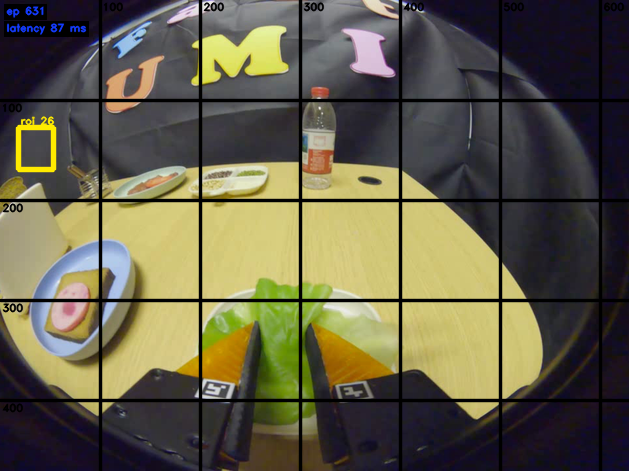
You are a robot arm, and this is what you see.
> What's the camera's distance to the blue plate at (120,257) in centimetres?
18.4
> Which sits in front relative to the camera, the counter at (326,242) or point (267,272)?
point (267,272)
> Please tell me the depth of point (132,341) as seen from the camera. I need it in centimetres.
11.0
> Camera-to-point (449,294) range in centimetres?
19.7
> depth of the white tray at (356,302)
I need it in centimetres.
17.2
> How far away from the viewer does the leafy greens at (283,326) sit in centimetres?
13.4
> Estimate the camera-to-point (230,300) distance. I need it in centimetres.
16.9
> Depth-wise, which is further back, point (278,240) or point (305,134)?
point (305,134)
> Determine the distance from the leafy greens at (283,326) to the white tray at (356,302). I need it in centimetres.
6.9
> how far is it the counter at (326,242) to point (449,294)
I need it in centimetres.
17.2
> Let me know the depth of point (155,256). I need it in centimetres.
22.0
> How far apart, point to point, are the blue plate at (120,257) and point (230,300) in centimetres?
17.8
